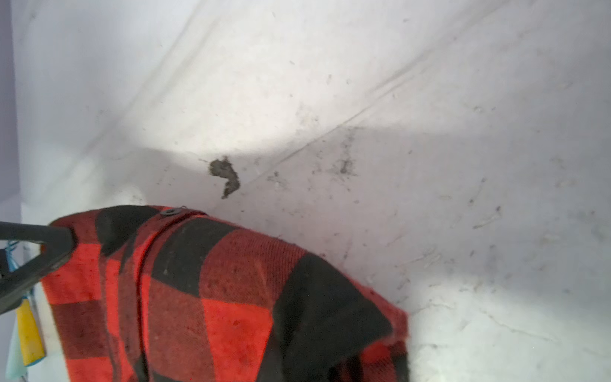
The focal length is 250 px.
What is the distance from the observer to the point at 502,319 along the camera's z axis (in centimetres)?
10.8

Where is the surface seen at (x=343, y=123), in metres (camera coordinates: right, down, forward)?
(0.019, -0.033, 0.134)

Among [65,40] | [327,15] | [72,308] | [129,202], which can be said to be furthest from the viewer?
[65,40]

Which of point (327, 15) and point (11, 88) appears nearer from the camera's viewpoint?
point (327, 15)

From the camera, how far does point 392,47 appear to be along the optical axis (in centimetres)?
12.1

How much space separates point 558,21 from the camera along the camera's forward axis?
96 mm

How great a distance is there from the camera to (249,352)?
113 millimetres

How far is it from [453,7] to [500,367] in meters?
0.14

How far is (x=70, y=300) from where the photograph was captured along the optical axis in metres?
0.17

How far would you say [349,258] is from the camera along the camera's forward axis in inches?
5.38

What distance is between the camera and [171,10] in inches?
7.64

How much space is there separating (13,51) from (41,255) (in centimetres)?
48.8

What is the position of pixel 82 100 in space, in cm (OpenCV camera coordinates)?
(-26.5, -10.0, 27.9)

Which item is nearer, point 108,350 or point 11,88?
point 108,350

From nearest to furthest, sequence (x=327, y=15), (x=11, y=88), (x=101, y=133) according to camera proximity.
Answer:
(x=327, y=15) → (x=101, y=133) → (x=11, y=88)

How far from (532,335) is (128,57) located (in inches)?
13.04

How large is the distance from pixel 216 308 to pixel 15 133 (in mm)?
614

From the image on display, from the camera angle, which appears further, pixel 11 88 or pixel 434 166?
pixel 11 88

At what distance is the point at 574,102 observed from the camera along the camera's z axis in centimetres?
9.5

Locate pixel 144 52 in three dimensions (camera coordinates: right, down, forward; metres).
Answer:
(-0.145, -0.115, 0.215)

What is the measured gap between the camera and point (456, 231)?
4.48 inches

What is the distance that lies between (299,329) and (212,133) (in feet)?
0.47

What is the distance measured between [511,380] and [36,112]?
58.4 cm
